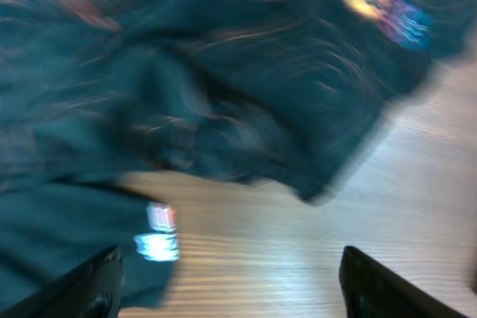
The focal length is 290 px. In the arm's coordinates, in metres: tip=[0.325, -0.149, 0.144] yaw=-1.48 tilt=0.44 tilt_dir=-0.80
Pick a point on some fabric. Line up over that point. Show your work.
Fabric: at (26, 233)
Going straight down, the gripper lands at: (169, 166)
Offset right in the image ≈ -0.106 m
Offset up in the image ≈ -0.045 m
Image right, in the arm's axes = (cos(yaw), sin(yaw)) = (cos(-1.48), sin(-1.48)) = (0.091, -0.996)
Image up, in the arm's axes = (-sin(yaw), cos(yaw)) = (0.996, 0.091)
Move = offset right × image right + offset up × image up = -0.106 × (0.091, -0.996) + (-0.045) × (0.996, 0.091) = (-0.054, 0.101) m
Target = tip + move = (0.325, -0.149) + (-0.054, 0.101) = (0.271, -0.048) m
Length of the move = √((-0.054)² + 0.101²) = 0.115 m
Already lined up (within 0.02 m)? 0.115 ≥ 0.02, so no
